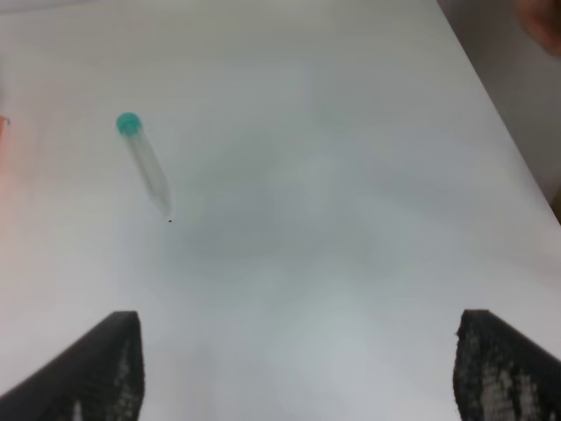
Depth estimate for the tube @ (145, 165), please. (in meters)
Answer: 0.483 m from the camera.
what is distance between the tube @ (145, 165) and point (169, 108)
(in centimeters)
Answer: About 7.5 cm, straight-line.
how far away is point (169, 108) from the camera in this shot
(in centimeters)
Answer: It's 52.5 cm away.
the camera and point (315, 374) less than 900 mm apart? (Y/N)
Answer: Y
